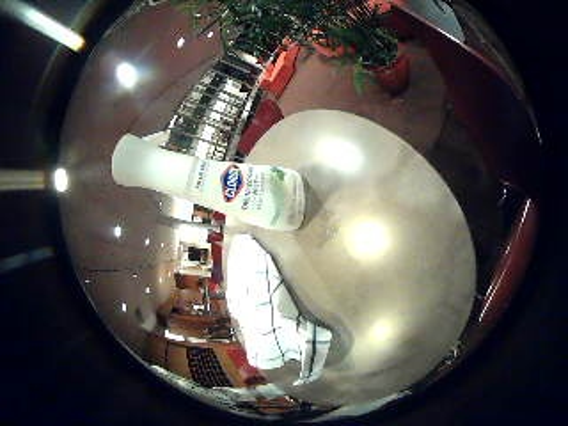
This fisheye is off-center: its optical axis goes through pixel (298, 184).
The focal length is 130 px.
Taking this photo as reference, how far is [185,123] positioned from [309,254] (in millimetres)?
5655

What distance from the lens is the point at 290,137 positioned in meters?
0.301

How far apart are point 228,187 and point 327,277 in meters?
0.158

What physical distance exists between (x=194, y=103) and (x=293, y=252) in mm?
5979

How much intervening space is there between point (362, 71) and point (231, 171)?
3.377 ft

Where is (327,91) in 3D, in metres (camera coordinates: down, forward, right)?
(-1.182, 1.588, 0.340)

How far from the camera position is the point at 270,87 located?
3.112 meters

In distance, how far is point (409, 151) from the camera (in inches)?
4.16

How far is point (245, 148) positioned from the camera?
93.2 centimetres

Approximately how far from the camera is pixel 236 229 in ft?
1.573

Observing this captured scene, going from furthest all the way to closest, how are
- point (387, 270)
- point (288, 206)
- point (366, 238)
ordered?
point (288, 206), point (366, 238), point (387, 270)

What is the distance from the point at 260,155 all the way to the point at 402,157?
41.8 centimetres

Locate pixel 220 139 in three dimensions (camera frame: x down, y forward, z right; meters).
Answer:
(-1.459, 4.334, -2.995)

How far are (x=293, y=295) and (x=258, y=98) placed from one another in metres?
6.020

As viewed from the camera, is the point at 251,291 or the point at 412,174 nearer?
the point at 412,174

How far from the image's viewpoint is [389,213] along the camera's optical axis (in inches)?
4.29

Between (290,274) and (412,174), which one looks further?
(290,274)

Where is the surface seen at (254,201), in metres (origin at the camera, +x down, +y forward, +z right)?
(0.027, 0.151, -0.056)

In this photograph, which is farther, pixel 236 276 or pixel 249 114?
pixel 249 114

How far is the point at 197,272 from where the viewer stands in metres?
3.594

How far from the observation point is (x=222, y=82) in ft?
14.360

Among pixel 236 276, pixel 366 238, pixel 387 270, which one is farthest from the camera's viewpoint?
pixel 236 276

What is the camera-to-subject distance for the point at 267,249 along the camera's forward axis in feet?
0.863
